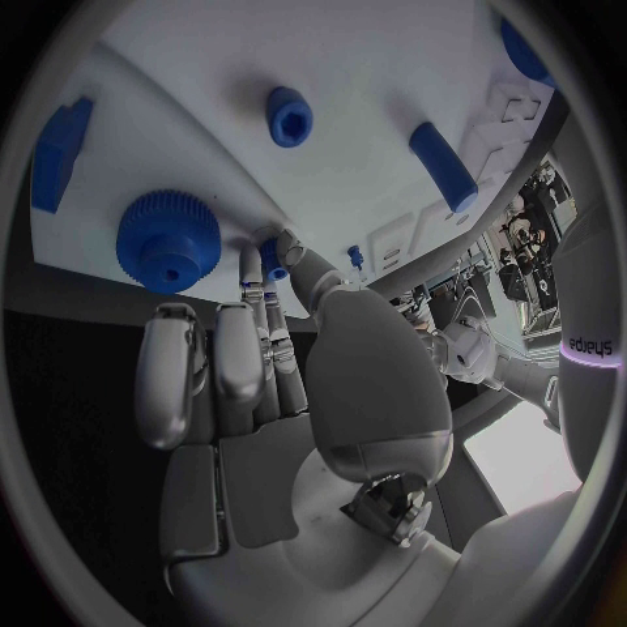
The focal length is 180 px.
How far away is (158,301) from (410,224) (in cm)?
25.0

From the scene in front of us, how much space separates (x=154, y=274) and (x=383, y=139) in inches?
5.00

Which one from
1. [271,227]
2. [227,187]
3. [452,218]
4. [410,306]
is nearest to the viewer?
[227,187]

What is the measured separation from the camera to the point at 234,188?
0.251ft

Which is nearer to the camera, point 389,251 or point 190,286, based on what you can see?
point 190,286

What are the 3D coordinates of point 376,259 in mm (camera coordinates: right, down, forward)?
(84, -53, 205)

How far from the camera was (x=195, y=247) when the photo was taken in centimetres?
7.8

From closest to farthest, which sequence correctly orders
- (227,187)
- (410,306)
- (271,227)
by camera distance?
(227,187)
(271,227)
(410,306)

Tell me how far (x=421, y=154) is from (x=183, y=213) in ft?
0.38

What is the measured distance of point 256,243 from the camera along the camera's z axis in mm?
121

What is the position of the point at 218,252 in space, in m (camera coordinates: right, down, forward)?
(-0.053, -0.029, 0.095)

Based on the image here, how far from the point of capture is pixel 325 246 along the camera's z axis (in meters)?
0.16

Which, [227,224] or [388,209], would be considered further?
[388,209]

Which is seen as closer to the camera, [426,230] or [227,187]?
[227,187]

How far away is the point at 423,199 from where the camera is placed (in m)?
0.14

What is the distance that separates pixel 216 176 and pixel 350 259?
0.16 meters

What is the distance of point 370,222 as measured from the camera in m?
0.15

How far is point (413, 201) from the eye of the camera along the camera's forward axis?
13.5cm

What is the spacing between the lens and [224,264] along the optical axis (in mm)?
126

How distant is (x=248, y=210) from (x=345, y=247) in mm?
108

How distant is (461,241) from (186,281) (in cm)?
51.1

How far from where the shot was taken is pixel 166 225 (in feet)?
0.20

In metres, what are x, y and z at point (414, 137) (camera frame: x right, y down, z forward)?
(0.052, -0.069, 0.061)
